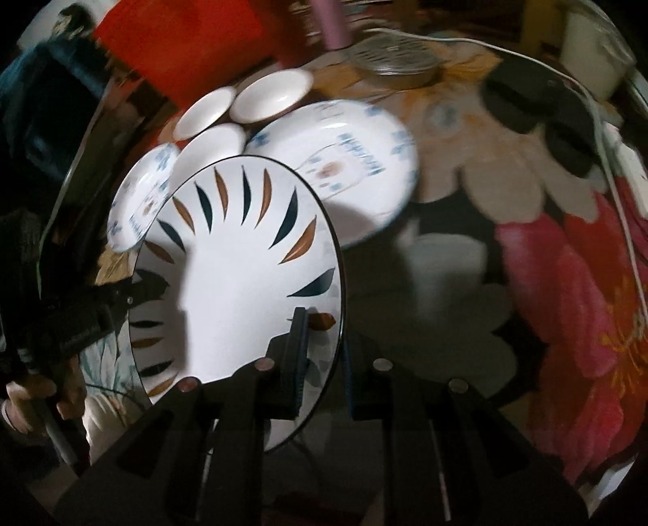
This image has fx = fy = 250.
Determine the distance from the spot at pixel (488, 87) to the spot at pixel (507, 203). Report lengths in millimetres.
~178 millimetres
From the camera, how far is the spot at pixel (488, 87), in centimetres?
21.6 centimetres or so.
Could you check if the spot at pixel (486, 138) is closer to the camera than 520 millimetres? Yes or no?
Yes.
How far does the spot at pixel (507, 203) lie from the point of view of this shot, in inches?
It's 7.7 inches away.
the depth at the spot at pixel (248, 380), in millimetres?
The spot at pixel (248, 380) sits about 70 millimetres away.
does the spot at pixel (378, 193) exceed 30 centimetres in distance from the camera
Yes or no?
No.
